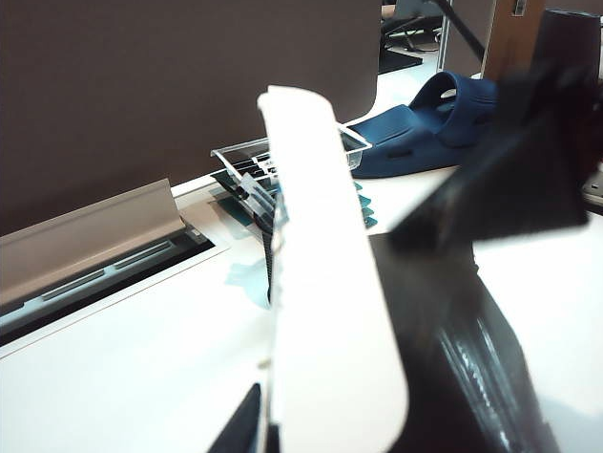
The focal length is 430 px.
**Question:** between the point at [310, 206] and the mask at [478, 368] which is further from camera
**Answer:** The mask at [478, 368].

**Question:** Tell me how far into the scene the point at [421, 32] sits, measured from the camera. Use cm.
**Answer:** 135.1 cm.

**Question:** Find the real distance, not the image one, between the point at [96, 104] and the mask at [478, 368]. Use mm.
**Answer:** 477 mm.

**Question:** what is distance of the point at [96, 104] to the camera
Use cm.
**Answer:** 49.0 cm.

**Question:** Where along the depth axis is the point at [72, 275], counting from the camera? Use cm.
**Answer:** 48.9 cm.

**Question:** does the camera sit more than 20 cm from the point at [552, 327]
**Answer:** Yes.

